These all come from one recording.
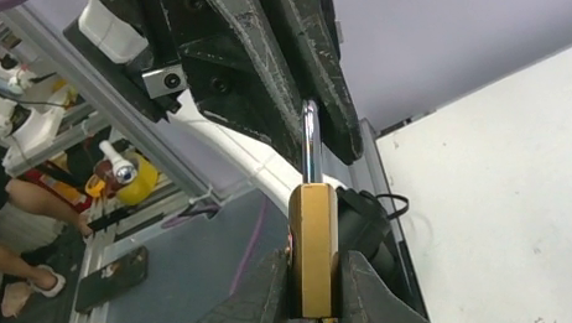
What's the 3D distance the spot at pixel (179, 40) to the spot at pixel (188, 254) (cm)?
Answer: About 72.3 cm
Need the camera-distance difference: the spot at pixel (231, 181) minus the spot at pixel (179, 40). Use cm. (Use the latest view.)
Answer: About 73.3 cm
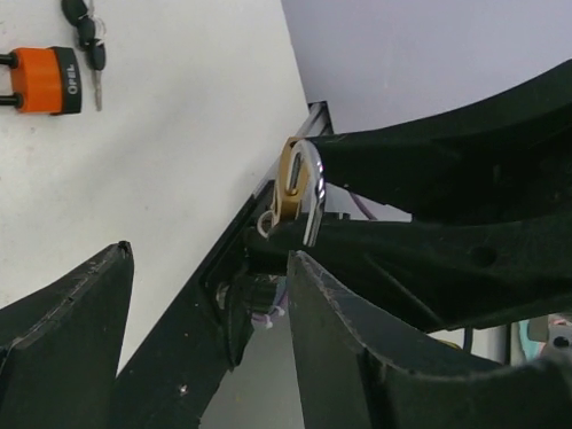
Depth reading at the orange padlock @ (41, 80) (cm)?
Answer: About 30.5 cm
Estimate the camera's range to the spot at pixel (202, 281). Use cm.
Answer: About 50.4 cm
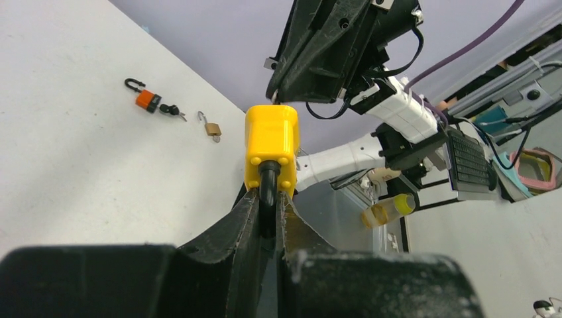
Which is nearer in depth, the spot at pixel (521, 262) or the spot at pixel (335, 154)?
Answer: The spot at pixel (335, 154)
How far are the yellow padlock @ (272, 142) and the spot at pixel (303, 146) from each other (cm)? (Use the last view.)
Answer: About 83.1 cm
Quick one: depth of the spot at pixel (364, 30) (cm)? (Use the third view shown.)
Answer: About 23.7 cm
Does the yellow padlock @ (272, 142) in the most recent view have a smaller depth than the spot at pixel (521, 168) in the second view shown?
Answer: Yep
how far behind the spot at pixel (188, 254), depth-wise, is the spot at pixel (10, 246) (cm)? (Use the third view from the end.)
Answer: About 156.8 cm
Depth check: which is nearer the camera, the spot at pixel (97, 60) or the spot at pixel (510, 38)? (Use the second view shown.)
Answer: The spot at pixel (97, 60)
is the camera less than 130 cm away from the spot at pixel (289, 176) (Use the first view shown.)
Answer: Yep
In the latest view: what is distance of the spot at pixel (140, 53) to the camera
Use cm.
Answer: About 70.5 cm
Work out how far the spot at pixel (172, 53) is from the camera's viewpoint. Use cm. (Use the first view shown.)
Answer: About 20.9 cm
